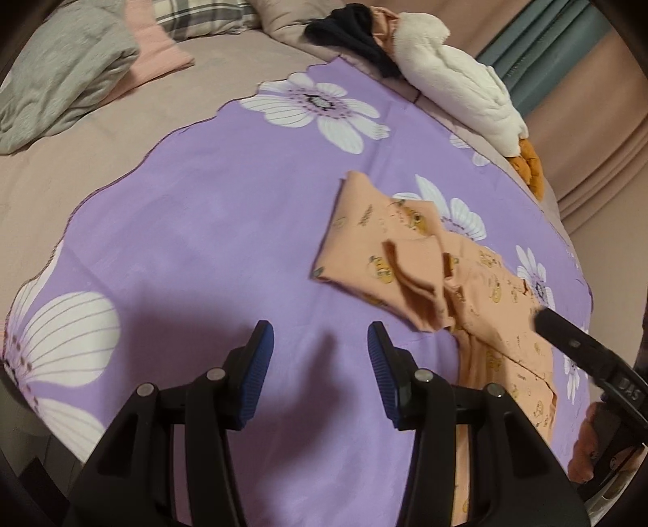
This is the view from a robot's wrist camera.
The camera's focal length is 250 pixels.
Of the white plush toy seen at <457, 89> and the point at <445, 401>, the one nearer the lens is the point at <445, 401>.
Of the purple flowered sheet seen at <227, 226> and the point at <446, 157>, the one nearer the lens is the purple flowered sheet seen at <227, 226>.
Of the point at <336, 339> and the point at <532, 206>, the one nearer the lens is the point at <336, 339>.
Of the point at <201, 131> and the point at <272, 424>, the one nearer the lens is the point at <272, 424>.
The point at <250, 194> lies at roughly 187 mm from the camera.
